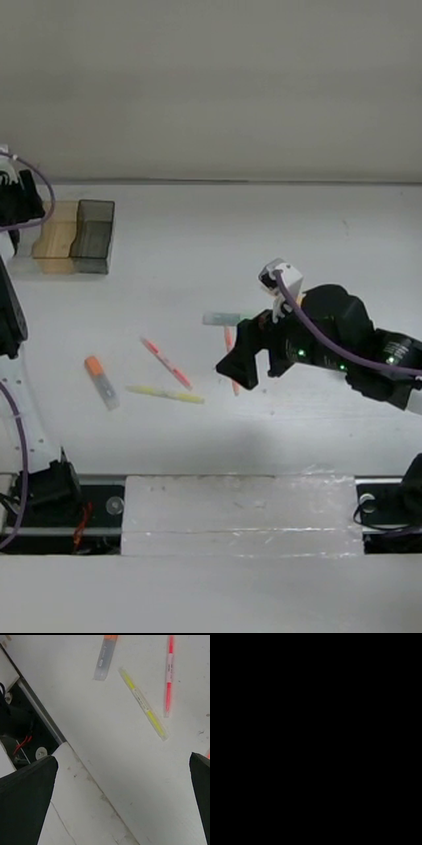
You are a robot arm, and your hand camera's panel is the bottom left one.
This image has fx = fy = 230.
**Question:** The orange-capped marker at (107, 648) — how far ahead of the fingertips along the approach axis in mm? No need to be exact.
**Answer:** 302 millimeters

**Question:** Quick one: lateral offset from the jaws to the orange-capped marker at (107, 648) in mm? No need to be exact.
**Answer:** 36 millimeters left

**Question:** Please report the left/right offset of the yellow pen at (143, 703) from the gripper. Use mm. No need to be exact.
**Answer:** 26 millimeters right

